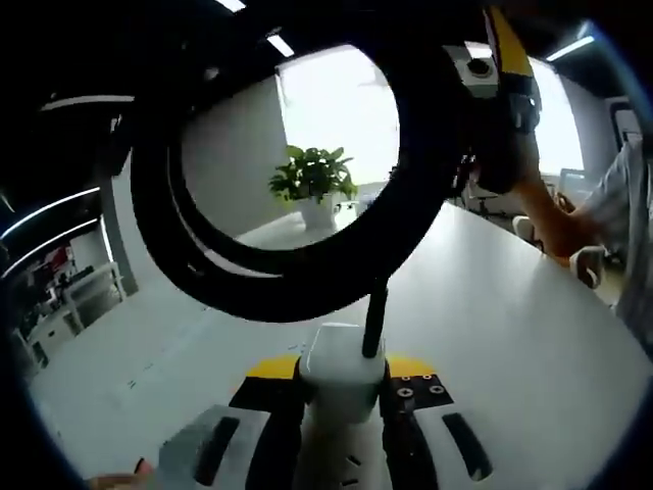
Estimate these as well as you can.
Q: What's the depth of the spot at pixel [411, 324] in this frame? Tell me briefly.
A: 8 inches or so.
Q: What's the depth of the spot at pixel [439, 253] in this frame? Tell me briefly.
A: 15 inches or so.
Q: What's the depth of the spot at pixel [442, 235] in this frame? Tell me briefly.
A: 19 inches or so.
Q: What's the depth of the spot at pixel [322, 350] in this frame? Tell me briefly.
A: 4 inches or so.
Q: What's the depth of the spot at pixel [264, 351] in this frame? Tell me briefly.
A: 8 inches or so.
